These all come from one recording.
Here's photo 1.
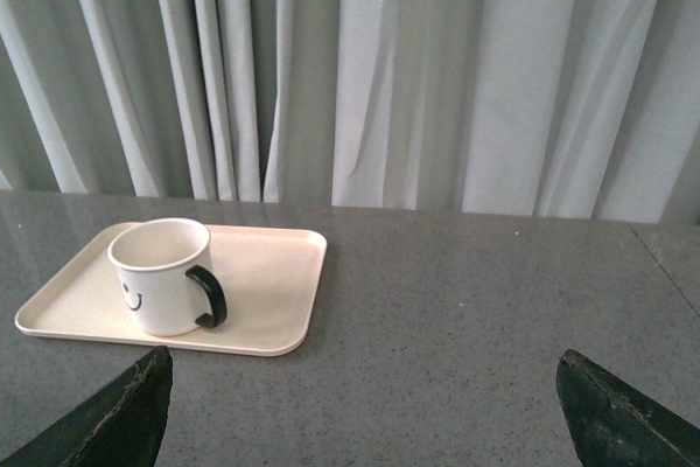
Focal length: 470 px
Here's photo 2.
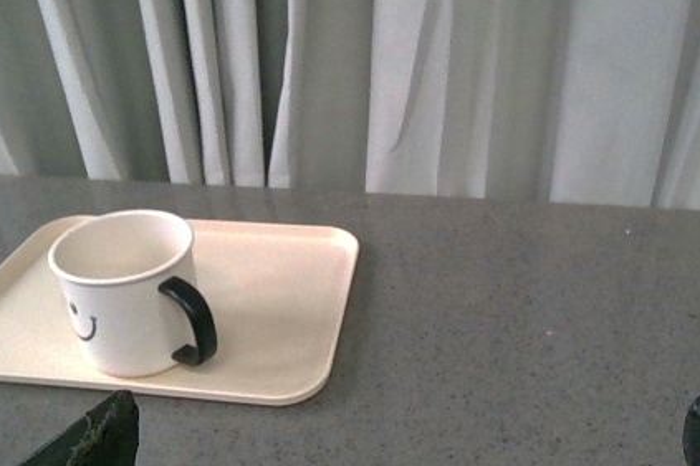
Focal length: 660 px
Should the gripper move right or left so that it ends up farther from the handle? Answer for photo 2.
Right.

